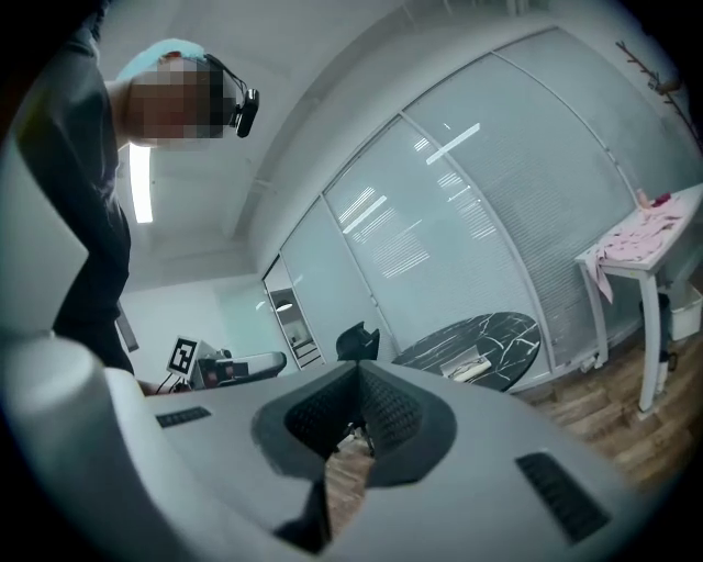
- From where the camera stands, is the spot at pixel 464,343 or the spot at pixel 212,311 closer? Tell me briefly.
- The spot at pixel 464,343, I think.
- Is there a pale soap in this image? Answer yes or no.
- No
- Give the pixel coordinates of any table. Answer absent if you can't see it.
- 489,332
